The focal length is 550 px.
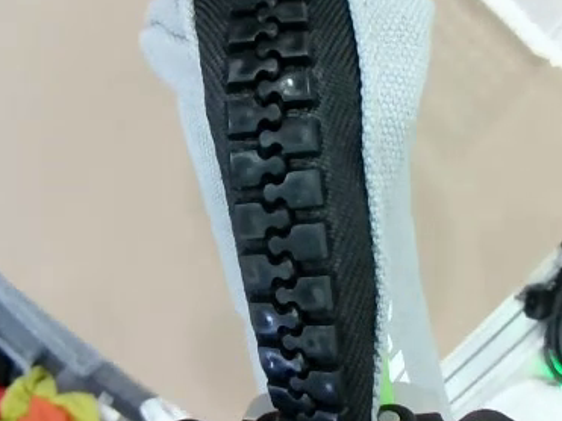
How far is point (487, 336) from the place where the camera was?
588 mm

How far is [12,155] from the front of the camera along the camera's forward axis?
1.372ft

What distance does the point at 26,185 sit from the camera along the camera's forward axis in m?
0.426

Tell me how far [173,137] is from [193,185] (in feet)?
0.131

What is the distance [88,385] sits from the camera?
155.1 centimetres

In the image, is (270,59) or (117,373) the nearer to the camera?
(270,59)

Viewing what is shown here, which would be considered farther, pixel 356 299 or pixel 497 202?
pixel 497 202

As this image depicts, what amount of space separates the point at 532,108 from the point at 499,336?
31.1cm

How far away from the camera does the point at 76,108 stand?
1.322 feet

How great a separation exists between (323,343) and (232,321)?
0.379 meters

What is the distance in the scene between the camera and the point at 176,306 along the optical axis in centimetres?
44.8

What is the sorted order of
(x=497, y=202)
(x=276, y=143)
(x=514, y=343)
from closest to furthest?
(x=276, y=143) → (x=497, y=202) → (x=514, y=343)

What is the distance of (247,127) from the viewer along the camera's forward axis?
0.077 m

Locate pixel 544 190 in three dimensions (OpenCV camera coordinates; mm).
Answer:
(205, -16, 395)

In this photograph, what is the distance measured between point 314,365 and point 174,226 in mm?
354

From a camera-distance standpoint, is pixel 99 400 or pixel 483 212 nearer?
pixel 483 212

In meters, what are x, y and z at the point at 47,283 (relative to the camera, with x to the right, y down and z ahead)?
(-0.205, 0.065, 0.452)

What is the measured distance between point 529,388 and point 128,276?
0.466 metres

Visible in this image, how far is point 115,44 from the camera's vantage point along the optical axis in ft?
1.264

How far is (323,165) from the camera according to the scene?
0.075 metres

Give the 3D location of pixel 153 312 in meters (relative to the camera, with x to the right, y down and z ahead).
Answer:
(-0.108, 0.086, 0.452)

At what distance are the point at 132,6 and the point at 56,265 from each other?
8.81 inches

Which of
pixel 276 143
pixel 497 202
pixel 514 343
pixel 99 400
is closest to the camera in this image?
pixel 276 143
